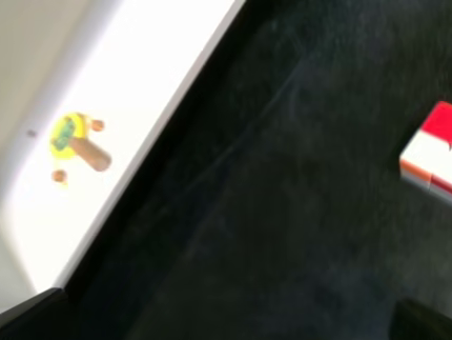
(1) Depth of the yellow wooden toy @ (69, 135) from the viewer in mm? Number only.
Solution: 366
